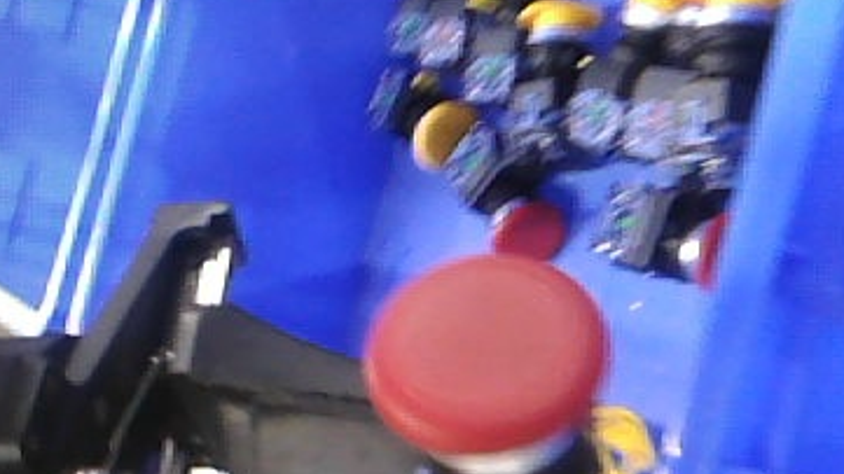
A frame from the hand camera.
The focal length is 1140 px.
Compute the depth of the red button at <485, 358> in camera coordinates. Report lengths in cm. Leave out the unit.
16.8
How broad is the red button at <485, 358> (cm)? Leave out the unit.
3.6
